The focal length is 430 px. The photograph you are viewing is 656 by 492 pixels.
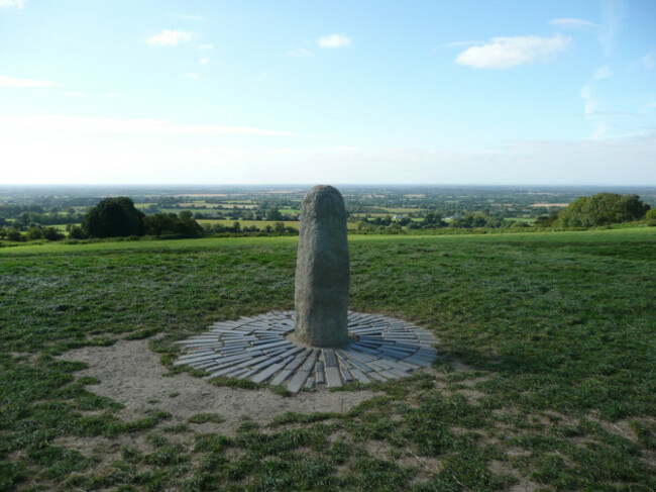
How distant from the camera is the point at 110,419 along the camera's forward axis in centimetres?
532

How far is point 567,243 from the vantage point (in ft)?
68.1

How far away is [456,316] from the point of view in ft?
32.7

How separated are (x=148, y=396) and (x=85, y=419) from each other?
35.2 inches

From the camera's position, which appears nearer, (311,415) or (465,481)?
(465,481)

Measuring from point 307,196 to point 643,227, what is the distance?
100 ft

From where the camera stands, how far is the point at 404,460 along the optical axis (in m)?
4.46

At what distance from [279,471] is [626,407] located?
14.7ft

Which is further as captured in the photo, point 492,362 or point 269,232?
point 269,232

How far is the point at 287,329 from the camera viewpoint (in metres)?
8.84

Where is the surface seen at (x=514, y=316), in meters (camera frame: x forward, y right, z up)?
(9.62, 4.21, -1.60)

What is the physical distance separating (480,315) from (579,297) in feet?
10.1

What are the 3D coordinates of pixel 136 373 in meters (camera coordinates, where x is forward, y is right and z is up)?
(6.91, -3.11, -2.07)

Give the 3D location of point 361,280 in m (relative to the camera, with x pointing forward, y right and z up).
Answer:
(13.62, 1.08, -1.10)

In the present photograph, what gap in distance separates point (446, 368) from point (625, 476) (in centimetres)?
298

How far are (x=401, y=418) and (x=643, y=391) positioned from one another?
3.52m

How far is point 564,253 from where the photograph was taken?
57.8ft

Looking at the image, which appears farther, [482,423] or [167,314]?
[167,314]

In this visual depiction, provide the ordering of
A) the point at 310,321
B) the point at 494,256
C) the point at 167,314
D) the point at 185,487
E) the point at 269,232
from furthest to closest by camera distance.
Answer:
the point at 269,232 > the point at 494,256 > the point at 167,314 > the point at 310,321 > the point at 185,487

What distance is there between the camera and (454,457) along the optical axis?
177 inches

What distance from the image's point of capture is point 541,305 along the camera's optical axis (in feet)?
33.8

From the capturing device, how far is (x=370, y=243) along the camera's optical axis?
71.3 feet

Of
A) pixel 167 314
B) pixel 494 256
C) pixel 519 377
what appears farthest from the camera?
pixel 494 256
